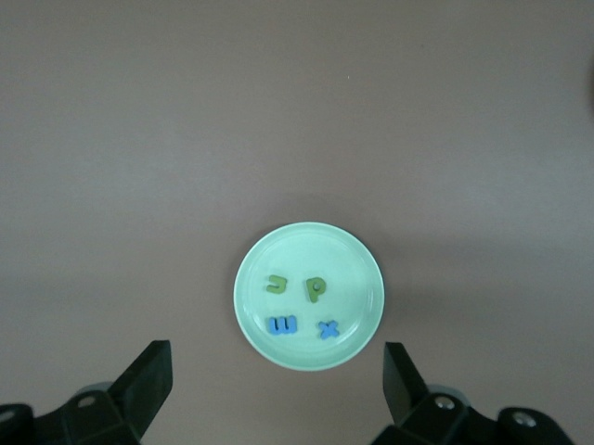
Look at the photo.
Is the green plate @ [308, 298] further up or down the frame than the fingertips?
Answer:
up
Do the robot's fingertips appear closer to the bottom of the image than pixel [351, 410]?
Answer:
no
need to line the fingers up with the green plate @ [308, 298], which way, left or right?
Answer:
right
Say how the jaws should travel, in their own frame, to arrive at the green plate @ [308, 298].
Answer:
right: 2.2 cm, down: 6.8 cm, forward: 33.1 cm
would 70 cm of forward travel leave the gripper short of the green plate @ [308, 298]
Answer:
no
